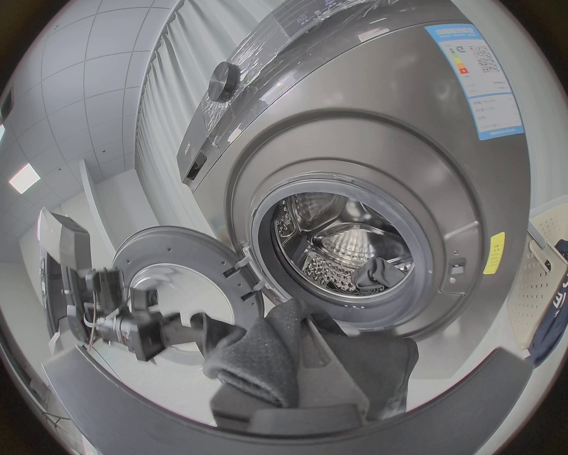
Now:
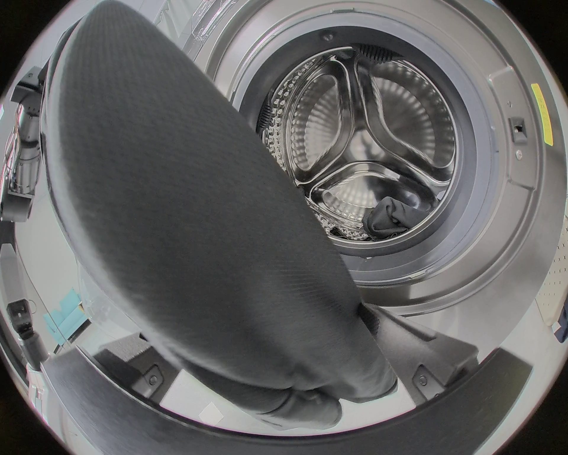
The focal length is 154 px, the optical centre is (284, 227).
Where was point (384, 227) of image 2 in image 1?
[366, 284]
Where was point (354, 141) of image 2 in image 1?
[347, 205]
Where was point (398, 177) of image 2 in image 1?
[383, 232]
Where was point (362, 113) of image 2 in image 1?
hidden
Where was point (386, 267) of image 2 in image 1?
[361, 320]
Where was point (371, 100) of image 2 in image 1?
hidden
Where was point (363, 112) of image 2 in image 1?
hidden
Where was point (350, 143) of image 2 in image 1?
[344, 206]
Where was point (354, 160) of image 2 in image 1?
[348, 219]
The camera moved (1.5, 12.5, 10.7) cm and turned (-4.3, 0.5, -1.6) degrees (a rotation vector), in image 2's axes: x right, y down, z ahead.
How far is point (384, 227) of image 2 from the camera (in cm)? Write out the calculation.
In image 1: (366, 284)
Lens distortion: too large to triangulate
Depth ≈ 25.0 cm
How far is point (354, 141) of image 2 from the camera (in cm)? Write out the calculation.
In image 1: (347, 205)
Lens distortion: too large to triangulate
Depth ≈ 34.7 cm
